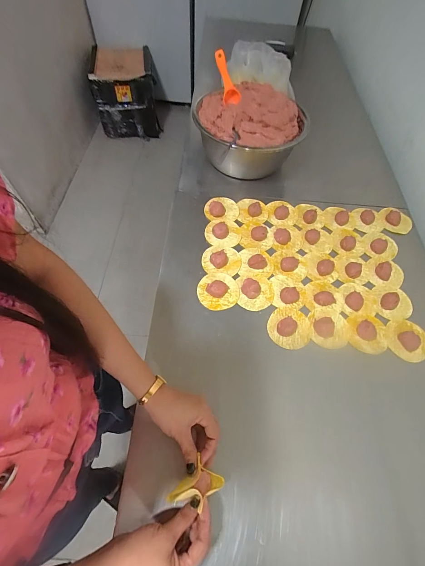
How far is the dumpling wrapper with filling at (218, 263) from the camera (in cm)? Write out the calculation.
Endpoints: (201, 261), (241, 261)
Actual size ≈ 8.6 cm
Size in pixels = 241 - 201 = 40 px
Focal length ≈ 280 px
Depth = focal length · actual size / size in pixels = 280 · 8.6 / 40 = 60.2 cm
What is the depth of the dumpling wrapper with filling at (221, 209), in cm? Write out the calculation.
Endpoints: (203, 209), (238, 209)
Actual size ≈ 8.5 cm
Size in pixels = 238 - 203 = 35 px
Depth = focal length · actual size / size in pixels = 280 · 8.5 / 35 = 68.0 cm
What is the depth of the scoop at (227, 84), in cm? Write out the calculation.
Endpoints: (221, 48), (232, 104)
Actual size ≈ 13.0 cm
Size in pixels = √((232 - 221)² + (104 - 48)²) = 57 px
Depth = focal length · actual size / size in pixels = 280 · 13.0 / 57 = 63.9 cm
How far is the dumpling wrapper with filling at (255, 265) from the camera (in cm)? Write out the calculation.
Endpoints: (238, 270), (273, 270)
Actual size ≈ 7.4 cm
Size in pixels = 273 - 238 = 35 px
Depth = focal length · actual size / size in pixels = 280 · 7.4 / 35 = 59.2 cm
